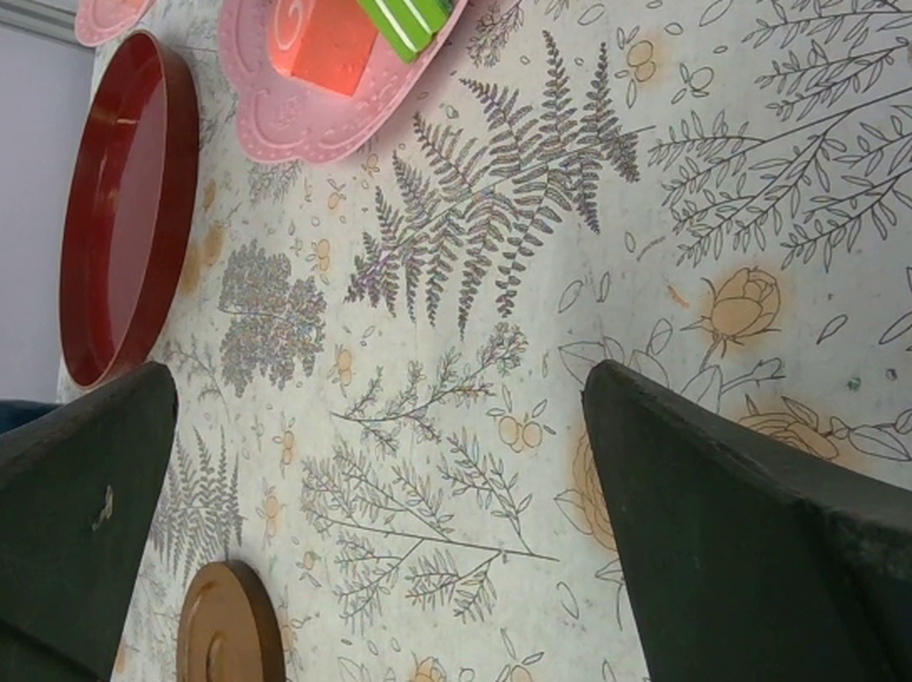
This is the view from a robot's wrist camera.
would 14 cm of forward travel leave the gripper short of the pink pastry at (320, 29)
yes
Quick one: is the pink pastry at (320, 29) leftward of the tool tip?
yes
